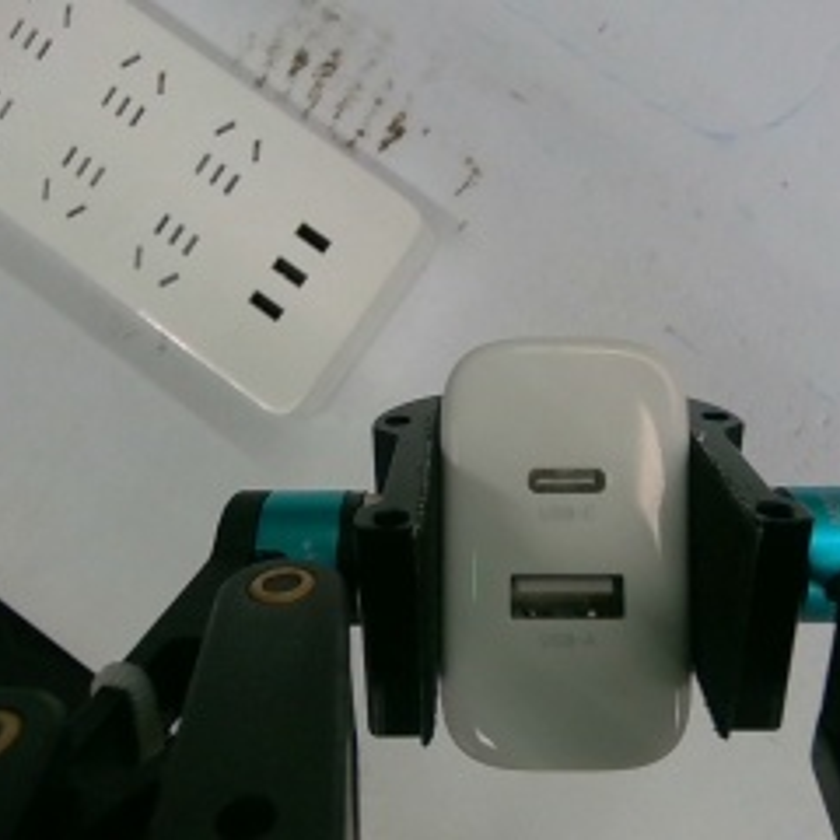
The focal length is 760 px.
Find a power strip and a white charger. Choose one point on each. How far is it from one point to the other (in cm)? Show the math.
Power strip: pixel (187, 194), depth ≈ 26.0 cm
White charger: pixel (561, 411), depth ≈ 9.8 cm
Offset across the image ≈ 13.3 cm
Depth offset = 26.0 - 9.8 = 16.2 cm
Straight-line distance = sqrt(offset across the image^2 + depth offset^2) = sqrt(13.3^2 + 16.2^2) = 21.0 cm
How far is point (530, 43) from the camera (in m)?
0.277
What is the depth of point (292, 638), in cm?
6.3
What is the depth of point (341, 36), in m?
0.283
